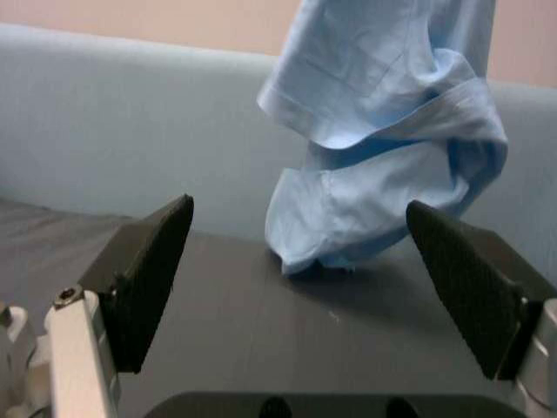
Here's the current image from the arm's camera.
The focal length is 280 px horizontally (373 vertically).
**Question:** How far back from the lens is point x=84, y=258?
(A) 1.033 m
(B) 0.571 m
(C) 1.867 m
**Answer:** (B) 0.571 m

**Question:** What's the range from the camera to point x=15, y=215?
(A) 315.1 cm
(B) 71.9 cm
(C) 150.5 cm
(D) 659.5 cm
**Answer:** (B) 71.9 cm

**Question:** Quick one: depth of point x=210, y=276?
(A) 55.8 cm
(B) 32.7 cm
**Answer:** (A) 55.8 cm

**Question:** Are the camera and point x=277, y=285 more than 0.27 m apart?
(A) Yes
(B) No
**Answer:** (A) Yes

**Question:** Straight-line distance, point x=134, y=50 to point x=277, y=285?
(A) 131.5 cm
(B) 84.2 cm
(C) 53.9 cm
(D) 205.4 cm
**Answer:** (C) 53.9 cm

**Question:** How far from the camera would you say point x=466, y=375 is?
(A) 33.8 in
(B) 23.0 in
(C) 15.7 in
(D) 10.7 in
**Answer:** (C) 15.7 in

